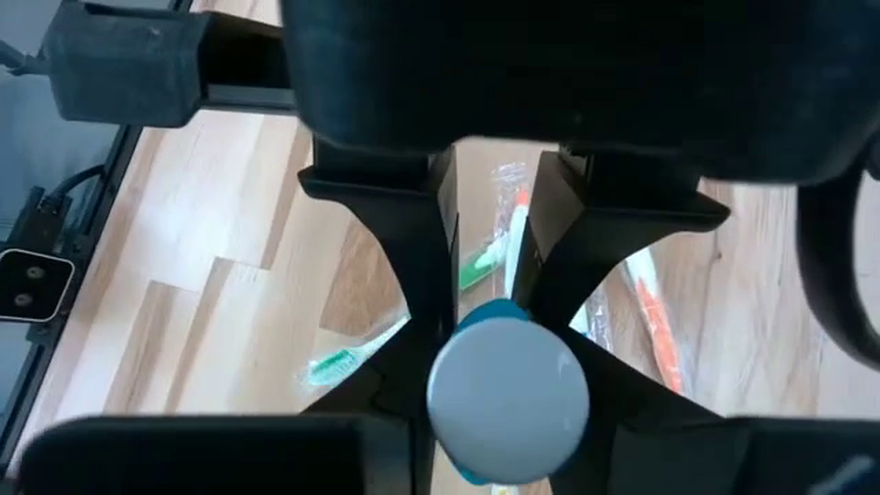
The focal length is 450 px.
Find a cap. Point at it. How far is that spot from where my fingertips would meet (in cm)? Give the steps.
Where the fingertips would meet: pixel (484, 324), depth ≈ 10.9 cm
Cap: pixel (509, 392), depth ≈ 6.5 cm
Ahead = object depth − fingertip depth = 6.5 − 10.9 = -4.4 cm
Right of the fingertips ≈ -0.1 cm
Down from the fingertips ≈ 0.2 cm
Straight-line distance = √(ahead² + right² + down²) = √((-4.4)² + (-0.1)² + 0.2²) = 4.4 cm
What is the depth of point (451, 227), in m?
0.10
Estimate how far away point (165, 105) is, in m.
0.08
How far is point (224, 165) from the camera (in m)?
0.31
